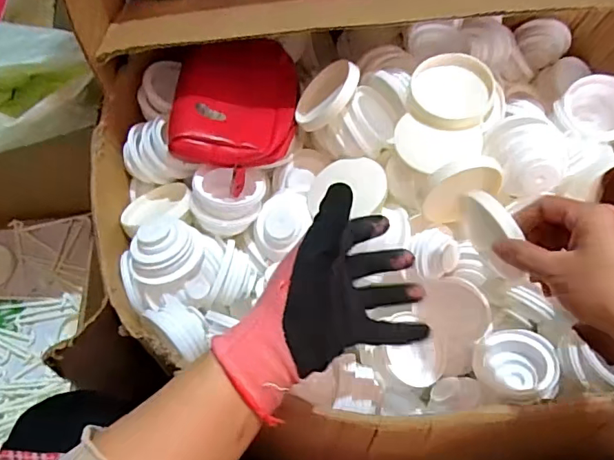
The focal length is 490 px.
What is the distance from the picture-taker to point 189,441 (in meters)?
0.293

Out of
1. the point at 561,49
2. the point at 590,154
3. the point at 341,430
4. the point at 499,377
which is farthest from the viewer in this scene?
the point at 561,49

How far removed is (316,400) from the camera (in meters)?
0.440

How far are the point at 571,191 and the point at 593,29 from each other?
29.5 centimetres

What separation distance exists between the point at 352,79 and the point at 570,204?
238 millimetres

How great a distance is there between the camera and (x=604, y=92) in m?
0.542

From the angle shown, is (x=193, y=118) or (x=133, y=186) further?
(x=133, y=186)

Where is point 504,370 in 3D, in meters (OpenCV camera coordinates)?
(0.200, 0.144, 0.520)

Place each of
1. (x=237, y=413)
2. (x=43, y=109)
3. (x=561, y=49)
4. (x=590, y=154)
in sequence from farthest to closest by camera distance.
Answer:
(x=561, y=49) → (x=43, y=109) → (x=590, y=154) → (x=237, y=413)

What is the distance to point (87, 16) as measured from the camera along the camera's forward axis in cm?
46.9

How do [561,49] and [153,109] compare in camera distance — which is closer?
[153,109]

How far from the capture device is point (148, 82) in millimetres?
567

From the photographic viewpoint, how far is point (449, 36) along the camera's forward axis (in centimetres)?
57.9

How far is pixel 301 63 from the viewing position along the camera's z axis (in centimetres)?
65.7

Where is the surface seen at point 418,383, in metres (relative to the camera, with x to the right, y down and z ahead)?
(0.108, 0.150, 0.488)

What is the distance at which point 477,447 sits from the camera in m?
0.423

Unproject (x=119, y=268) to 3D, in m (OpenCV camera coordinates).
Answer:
(-0.183, 0.037, 0.470)

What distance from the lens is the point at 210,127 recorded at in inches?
19.59

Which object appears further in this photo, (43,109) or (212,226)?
(43,109)

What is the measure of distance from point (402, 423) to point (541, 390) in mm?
166

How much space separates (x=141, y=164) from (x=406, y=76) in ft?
0.972

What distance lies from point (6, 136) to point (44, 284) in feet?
1.096

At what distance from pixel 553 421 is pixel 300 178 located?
1.055ft
